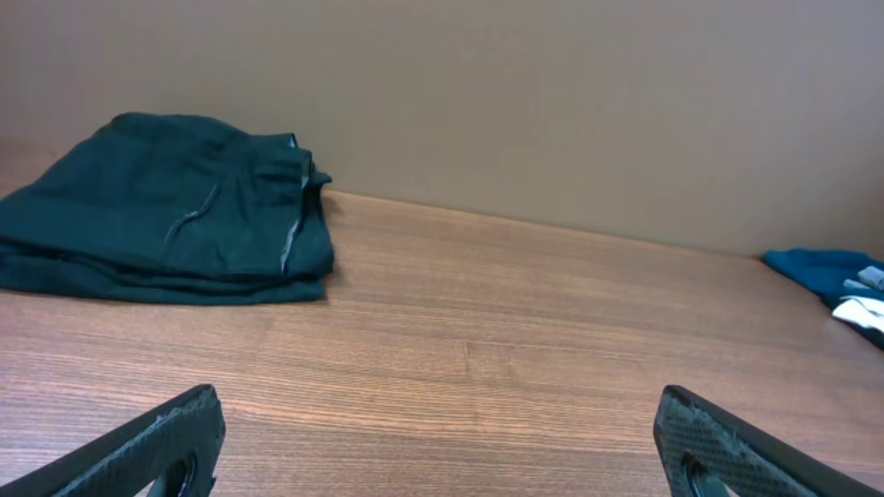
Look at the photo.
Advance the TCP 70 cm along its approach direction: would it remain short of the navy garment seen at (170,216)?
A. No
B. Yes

A

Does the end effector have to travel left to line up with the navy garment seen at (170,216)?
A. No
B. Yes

B

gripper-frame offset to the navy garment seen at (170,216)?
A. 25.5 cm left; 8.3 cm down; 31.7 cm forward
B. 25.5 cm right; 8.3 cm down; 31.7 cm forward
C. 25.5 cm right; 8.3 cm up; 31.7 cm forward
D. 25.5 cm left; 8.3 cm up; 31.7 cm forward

A

